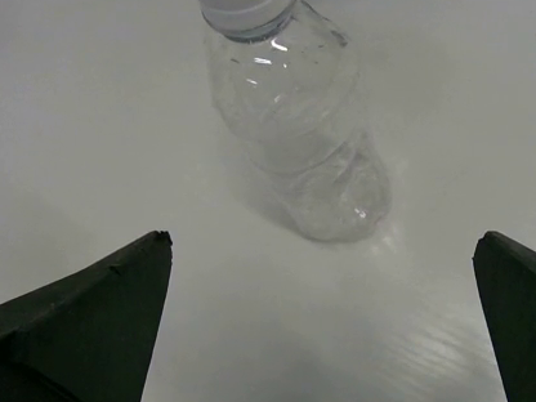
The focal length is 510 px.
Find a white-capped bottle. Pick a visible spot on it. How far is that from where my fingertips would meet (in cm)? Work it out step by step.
Where the fingertips would meet: pixel (322, 246), depth: about 14.9 cm
White-capped bottle: pixel (286, 85), depth: about 17.7 cm
Forward = object depth - fingertip depth = 17.7 - 14.9 = 2.8 cm
Right of the fingertips: about -1.3 cm
Down from the fingertips: about -5.2 cm
Distance = sqrt(forward^2 + right^2 + down^2) = sqrt(2.8^2 + (-1.3)^2 + (-5.2)^2) = 6.0 cm
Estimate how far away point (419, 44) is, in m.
0.37
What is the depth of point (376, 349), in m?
0.29
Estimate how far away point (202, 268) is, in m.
0.33
